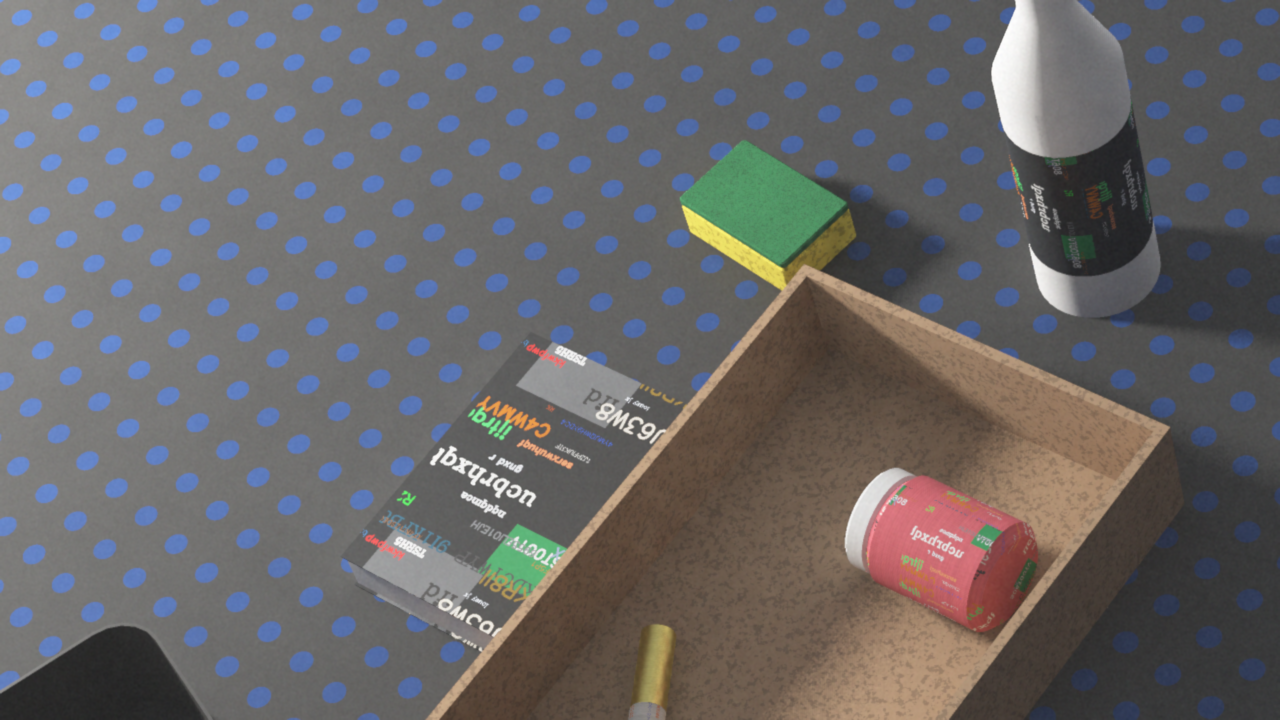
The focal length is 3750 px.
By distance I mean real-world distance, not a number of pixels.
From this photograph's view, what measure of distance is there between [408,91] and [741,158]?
0.272 m

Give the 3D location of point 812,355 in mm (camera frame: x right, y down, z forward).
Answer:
(105, -3, 2290)

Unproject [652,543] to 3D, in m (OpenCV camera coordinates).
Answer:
(0.007, 0.109, 2.222)

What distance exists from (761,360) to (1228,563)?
305 millimetres

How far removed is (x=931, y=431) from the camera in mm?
2246

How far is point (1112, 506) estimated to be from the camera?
6.884 feet

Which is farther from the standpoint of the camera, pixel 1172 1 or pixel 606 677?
pixel 1172 1

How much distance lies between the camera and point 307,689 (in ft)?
7.334

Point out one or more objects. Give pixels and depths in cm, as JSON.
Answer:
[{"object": "jar", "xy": [942, 548], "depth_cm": 211.2}, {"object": "book", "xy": [508, 489], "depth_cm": 225.5}]

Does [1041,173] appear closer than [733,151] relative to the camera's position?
Yes

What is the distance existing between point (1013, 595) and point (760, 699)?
0.516ft

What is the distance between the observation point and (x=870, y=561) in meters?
2.143

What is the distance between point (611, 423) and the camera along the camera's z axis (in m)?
2.268

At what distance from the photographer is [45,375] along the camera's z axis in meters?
2.438

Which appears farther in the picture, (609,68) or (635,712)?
(609,68)

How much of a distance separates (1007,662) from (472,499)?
1.207 feet

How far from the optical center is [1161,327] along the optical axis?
2.260m

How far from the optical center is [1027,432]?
221.9cm
